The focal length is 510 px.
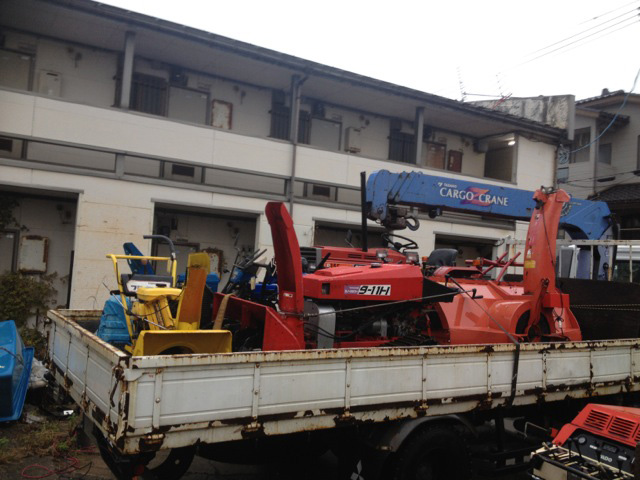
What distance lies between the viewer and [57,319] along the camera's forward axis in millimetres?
5477

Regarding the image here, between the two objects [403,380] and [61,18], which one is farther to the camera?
[61,18]

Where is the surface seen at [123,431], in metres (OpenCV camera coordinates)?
(-1.22, 1.19, 3.17)

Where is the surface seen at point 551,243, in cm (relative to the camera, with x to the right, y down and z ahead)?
(311, 5, 685)

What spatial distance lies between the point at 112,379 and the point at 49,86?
10.8 meters

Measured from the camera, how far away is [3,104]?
10.1 m

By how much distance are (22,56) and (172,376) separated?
37.8ft

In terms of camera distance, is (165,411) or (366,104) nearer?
(165,411)

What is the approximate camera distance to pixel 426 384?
14.4ft

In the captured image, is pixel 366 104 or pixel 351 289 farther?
pixel 366 104

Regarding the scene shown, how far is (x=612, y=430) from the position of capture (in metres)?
4.43

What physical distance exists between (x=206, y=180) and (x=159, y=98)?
2402 millimetres

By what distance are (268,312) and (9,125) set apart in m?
8.40

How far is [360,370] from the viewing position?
13.4 feet

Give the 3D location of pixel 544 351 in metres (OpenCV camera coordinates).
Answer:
(2.30, 1.14, 5.23)

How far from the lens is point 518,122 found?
16891 millimetres

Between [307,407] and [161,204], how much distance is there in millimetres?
9118

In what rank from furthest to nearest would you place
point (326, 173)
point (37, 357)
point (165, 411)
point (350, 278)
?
point (326, 173) → point (37, 357) → point (350, 278) → point (165, 411)

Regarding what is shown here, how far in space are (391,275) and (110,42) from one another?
10.1 metres

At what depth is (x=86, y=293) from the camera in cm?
1082

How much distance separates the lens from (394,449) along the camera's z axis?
4109mm

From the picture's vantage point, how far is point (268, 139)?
12852mm

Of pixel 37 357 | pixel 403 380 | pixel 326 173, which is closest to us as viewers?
pixel 403 380
